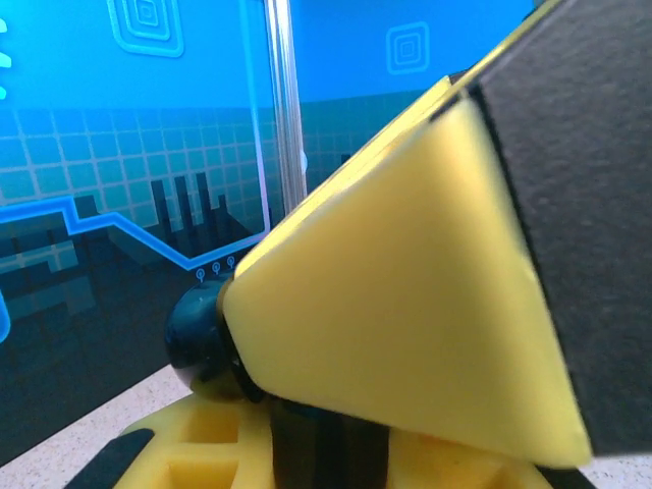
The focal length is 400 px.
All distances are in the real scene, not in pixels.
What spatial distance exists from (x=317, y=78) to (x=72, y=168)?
0.465 m

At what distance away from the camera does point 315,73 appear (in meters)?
0.770

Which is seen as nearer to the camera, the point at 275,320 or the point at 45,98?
the point at 275,320

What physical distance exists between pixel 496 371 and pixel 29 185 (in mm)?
572

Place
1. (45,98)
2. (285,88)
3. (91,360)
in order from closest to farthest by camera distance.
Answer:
(45,98), (91,360), (285,88)

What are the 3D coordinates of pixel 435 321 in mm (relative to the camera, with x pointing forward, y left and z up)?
(38, -11, -7)

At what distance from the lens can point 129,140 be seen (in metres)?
0.565

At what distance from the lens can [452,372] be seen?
0.038 meters

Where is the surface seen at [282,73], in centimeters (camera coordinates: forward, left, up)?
(78.0, 8.5, 33.6)

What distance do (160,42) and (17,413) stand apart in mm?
533

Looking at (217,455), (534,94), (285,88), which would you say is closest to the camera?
(534,94)

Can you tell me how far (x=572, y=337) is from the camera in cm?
3.5

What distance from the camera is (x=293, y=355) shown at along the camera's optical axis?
1.87 inches

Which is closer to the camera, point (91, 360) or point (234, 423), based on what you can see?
point (234, 423)

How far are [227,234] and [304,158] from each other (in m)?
0.234

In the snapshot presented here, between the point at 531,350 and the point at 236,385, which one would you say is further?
the point at 236,385

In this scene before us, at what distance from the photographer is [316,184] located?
0.841m

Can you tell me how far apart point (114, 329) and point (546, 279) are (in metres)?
0.635

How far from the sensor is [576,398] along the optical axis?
3.5 centimetres

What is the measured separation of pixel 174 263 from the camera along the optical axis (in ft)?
2.118

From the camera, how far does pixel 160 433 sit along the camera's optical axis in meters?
0.062

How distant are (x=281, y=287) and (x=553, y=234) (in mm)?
28

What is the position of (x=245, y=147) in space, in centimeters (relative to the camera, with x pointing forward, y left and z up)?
(75.2, 15.3, 18.3)
